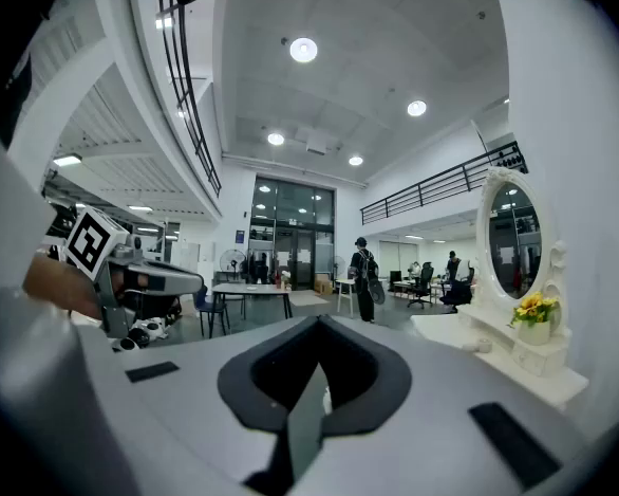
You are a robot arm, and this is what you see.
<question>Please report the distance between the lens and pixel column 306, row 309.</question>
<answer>12.5 feet</answer>
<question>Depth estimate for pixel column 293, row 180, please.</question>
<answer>20.5 feet</answer>
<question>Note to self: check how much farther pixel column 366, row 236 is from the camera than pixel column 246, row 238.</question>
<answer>4.4 feet</answer>
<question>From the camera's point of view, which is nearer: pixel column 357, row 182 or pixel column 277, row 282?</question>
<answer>pixel column 277, row 282</answer>
